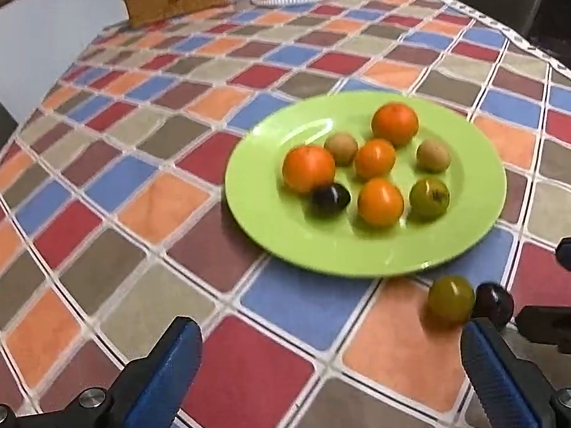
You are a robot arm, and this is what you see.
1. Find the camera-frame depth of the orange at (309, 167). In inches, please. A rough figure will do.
11 in
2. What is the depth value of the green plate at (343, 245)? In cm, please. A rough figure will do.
24 cm
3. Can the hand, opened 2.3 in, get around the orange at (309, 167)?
yes
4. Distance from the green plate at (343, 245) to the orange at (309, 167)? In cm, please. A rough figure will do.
6 cm
